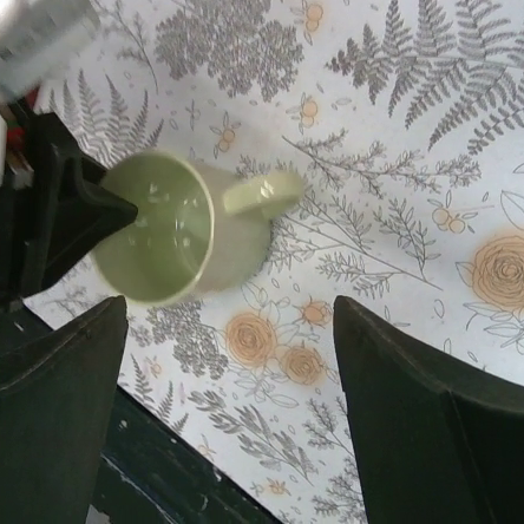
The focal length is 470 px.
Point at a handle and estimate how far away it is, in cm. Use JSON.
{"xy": [270, 194], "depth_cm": 23.6}
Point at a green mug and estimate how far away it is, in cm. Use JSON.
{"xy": [197, 241], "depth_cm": 32.3}
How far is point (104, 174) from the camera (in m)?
0.266
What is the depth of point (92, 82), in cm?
38.1
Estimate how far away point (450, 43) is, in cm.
25.8
